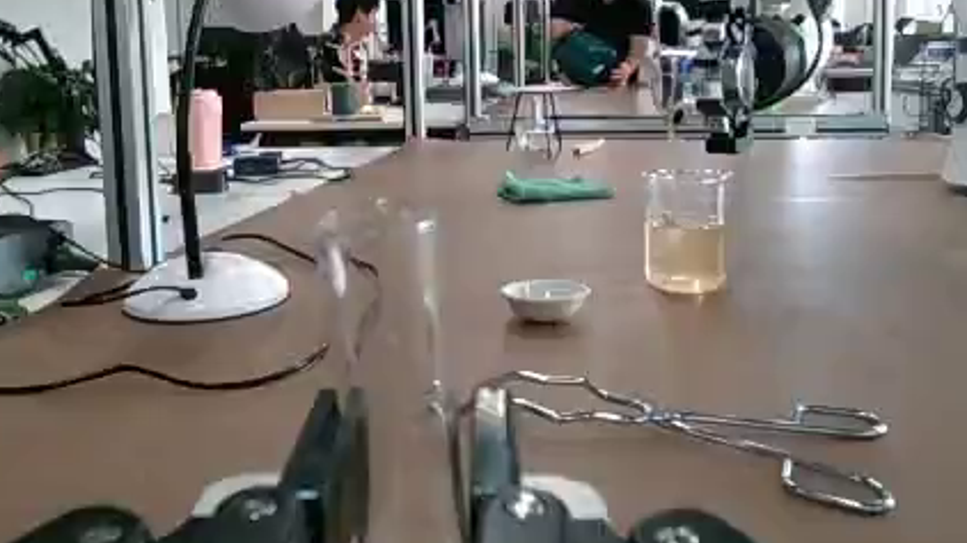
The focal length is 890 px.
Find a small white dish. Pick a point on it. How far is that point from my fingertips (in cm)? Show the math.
Where the fingertips would meet: pixel (417, 434), depth ≈ 15.6 cm
Small white dish: pixel (539, 298), depth ≈ 67.4 cm
Ahead = object depth - fingertip depth = 67.4 - 15.6 = 51.8 cm
Right of the fingertips ≈ 6.5 cm
Down from the fingertips ≈ 6.5 cm
Total distance = √(ahead² + right² + down²) = √(51.8² + 6.5² + 6.5²) = 52.6 cm
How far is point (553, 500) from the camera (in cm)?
10.9
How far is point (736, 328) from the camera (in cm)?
65.3
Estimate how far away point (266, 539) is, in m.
0.104
